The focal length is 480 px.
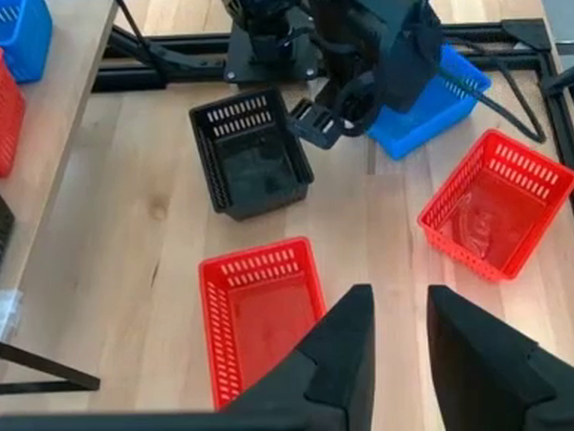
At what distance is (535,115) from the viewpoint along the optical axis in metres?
0.580

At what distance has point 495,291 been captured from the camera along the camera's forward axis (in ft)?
1.589

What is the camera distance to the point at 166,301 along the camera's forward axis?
546 mm

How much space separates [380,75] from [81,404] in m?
0.429

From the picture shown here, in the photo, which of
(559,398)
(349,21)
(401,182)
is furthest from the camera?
(401,182)

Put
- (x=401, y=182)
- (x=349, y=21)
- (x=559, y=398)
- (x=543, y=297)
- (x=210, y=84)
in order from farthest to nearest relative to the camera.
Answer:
(x=210, y=84) > (x=401, y=182) > (x=543, y=297) > (x=349, y=21) > (x=559, y=398)

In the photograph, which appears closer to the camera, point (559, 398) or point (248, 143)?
point (559, 398)

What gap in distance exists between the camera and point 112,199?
625 millimetres

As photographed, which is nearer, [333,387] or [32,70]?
[333,387]

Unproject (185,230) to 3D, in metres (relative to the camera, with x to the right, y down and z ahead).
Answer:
(-0.114, 0.017, 0.586)

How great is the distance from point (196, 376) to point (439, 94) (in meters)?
0.448

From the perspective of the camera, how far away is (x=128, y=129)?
2.229 ft

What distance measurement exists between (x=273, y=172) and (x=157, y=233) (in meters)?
0.153

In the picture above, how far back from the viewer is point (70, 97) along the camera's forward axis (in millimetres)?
512

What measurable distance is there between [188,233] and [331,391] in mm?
536

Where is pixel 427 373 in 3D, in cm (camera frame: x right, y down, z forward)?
(13.8, 15.6, 45.8)

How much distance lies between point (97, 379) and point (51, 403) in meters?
0.052

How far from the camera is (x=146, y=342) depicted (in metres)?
0.526

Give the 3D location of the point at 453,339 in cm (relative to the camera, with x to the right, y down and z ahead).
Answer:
(3.0, 2.2, 8.3)

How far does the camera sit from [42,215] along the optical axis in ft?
1.470

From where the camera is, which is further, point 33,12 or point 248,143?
point 248,143

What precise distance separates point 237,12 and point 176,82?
0.492 feet

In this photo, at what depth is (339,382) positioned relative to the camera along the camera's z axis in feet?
0.206
